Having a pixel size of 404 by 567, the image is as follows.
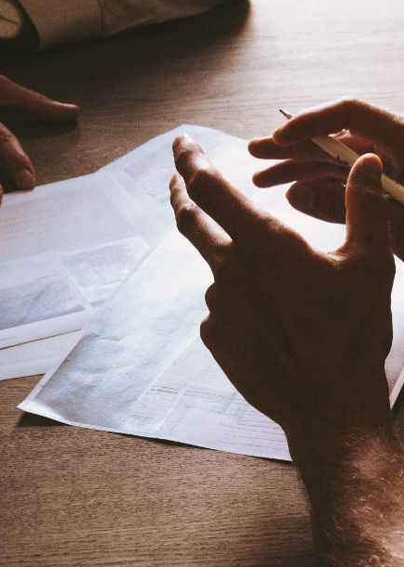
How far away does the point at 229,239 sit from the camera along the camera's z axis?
631mm

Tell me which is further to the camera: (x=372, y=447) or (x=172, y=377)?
(x=172, y=377)

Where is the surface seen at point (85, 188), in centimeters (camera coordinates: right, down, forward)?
(-12, -10, 91)

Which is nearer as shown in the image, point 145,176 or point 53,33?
point 145,176

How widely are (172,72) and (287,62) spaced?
0.50ft

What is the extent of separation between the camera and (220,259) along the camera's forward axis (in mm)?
618

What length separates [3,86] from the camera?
1.05 meters

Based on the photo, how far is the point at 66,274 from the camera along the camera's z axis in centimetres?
78

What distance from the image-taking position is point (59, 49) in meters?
1.25

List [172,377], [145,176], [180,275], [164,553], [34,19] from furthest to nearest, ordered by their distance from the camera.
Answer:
[34,19] > [145,176] > [180,275] > [172,377] > [164,553]

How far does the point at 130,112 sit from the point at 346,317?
561 mm

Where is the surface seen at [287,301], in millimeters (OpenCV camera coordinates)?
(58, 12, 585)

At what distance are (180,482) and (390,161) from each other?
1.19 ft

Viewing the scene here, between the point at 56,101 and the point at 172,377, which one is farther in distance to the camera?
the point at 56,101

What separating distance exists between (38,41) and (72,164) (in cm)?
33

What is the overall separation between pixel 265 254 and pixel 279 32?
72 centimetres

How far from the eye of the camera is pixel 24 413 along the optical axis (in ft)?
2.06

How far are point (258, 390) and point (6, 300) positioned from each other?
269 millimetres

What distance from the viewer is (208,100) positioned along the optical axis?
107 cm

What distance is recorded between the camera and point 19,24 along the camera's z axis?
1.19m

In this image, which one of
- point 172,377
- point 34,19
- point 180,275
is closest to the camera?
point 172,377

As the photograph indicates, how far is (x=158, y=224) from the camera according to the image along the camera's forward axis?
33.7 inches

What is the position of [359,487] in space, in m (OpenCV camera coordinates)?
(0.10, 0.12, 0.52)
